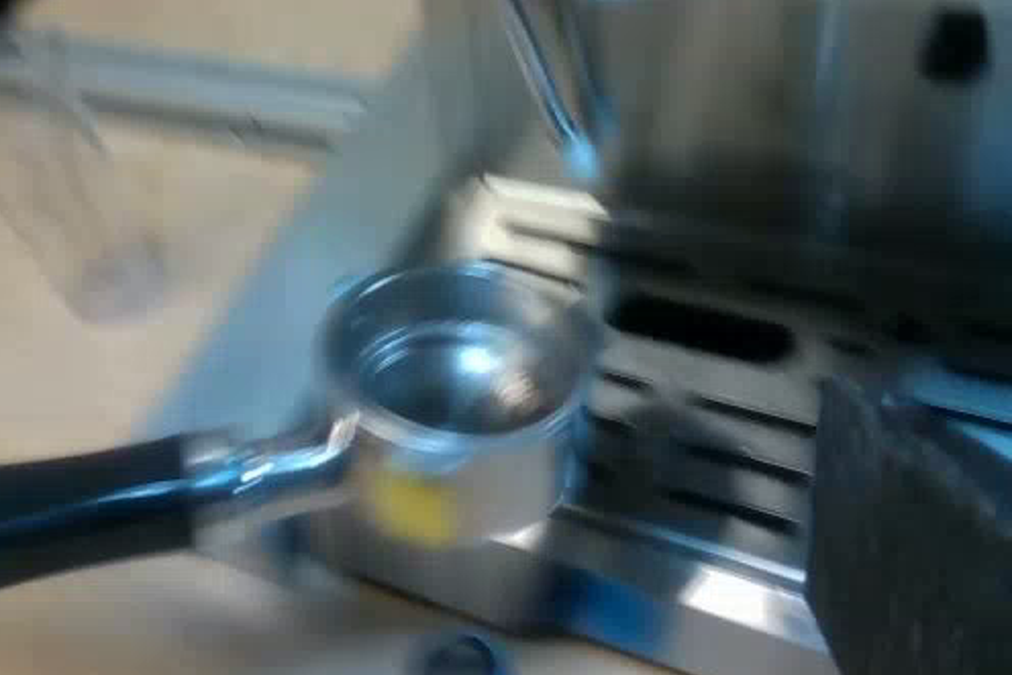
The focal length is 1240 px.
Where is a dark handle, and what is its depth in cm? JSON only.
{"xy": [66, 512], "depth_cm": 25.9}
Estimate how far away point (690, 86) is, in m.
0.358
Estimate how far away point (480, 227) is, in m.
0.441
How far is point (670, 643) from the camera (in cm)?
33.0
